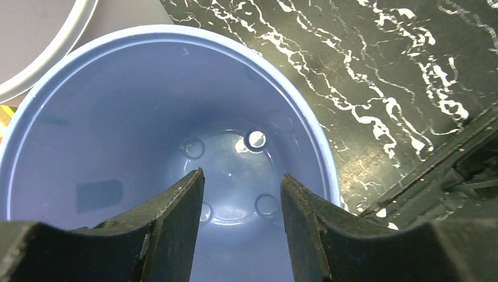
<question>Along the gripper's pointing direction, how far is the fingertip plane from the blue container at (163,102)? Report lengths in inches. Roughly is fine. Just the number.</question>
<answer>4</answer>
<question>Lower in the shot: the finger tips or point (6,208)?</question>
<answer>point (6,208)</answer>
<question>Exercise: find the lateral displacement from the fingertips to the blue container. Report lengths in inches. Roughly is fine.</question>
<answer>left by 3</answer>
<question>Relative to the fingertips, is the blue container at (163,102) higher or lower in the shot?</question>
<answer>higher</answer>
